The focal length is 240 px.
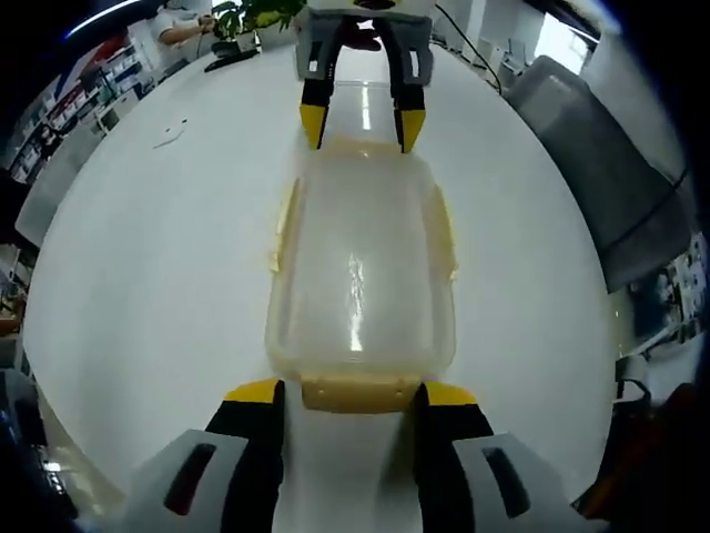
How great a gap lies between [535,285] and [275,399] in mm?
195

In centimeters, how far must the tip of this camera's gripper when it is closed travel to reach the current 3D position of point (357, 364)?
0.6

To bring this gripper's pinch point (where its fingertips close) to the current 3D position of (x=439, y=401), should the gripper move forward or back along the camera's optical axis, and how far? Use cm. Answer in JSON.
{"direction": "back", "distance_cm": 4.0}

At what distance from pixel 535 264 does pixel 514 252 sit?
25mm

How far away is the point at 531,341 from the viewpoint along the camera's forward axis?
5.11 inches

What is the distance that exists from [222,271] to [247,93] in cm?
32.1

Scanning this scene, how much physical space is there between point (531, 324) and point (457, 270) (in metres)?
0.076

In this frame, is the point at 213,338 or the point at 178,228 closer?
the point at 213,338

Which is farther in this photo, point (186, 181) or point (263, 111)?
point (263, 111)

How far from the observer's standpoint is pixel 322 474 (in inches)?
3.95

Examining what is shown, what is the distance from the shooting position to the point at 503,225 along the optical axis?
0.167 metres

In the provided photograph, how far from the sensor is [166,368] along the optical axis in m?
0.120

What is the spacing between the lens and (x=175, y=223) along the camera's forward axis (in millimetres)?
166

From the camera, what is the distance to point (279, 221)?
0.163 metres

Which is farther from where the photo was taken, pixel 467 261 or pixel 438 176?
pixel 438 176

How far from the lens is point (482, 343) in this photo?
5.16 inches

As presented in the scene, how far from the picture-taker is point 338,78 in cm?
27.8

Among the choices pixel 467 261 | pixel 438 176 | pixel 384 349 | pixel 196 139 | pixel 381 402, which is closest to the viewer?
pixel 381 402

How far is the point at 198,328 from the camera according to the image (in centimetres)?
13.2

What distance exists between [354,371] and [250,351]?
0.210 feet

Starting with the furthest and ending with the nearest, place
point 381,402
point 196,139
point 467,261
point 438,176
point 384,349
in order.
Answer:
point 196,139 → point 438,176 → point 467,261 → point 384,349 → point 381,402

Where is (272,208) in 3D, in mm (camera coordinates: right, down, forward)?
(-61, -51, 169)

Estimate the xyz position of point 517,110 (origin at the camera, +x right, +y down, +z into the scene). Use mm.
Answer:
(338, -335, 297)

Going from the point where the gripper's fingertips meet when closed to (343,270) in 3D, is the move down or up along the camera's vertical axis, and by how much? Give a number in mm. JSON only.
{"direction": "up", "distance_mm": 53}

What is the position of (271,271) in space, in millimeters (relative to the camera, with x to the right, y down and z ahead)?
(-53, -2, 149)

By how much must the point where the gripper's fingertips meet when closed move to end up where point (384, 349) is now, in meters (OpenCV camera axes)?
(0.021, -0.007, 0.006)

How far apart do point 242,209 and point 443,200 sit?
0.162 metres
